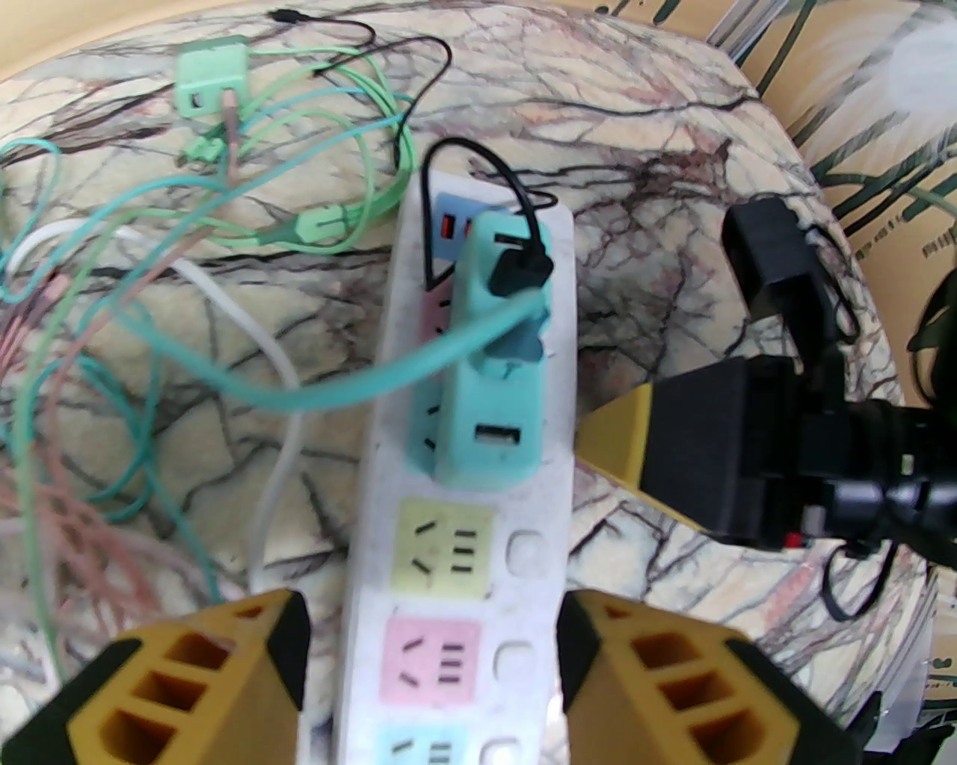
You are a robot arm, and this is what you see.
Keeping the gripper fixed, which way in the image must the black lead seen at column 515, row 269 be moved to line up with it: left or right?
left
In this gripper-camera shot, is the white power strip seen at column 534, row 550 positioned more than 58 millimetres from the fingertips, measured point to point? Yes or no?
yes
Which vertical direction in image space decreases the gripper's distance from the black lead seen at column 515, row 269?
up
